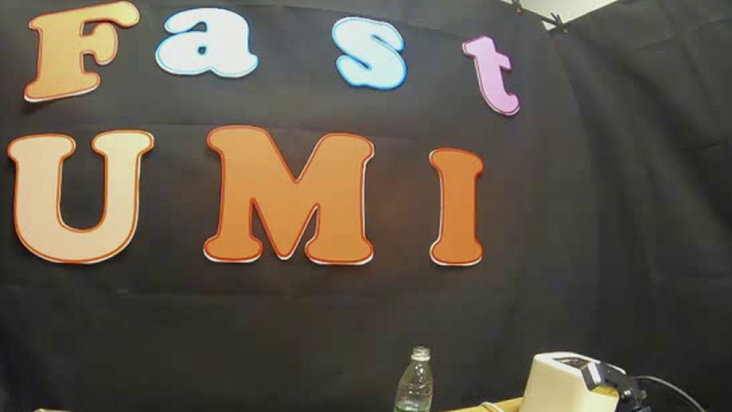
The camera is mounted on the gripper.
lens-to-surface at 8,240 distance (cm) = 66
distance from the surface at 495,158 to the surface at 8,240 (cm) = 122
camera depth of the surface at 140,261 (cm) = 78
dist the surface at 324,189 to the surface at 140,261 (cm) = 44
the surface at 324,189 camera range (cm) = 96
